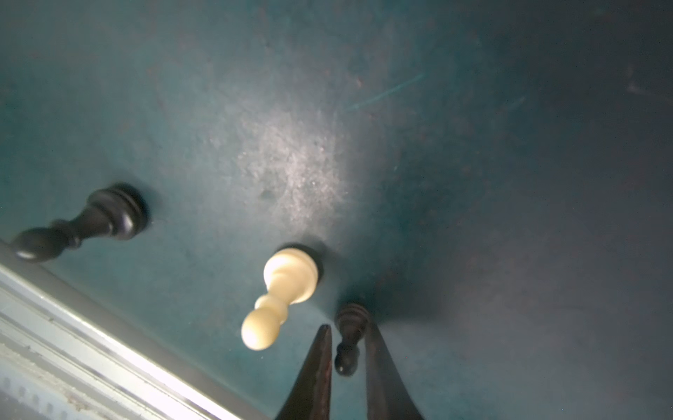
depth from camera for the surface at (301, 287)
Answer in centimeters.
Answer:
Looks like 9.0 centimeters.
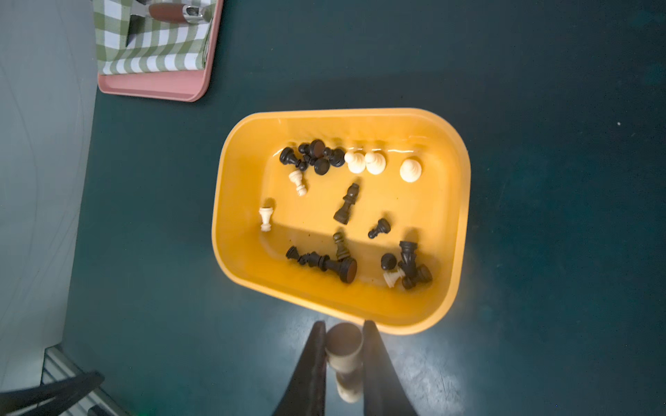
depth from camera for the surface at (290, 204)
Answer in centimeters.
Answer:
Looks like 29.9 centimeters.
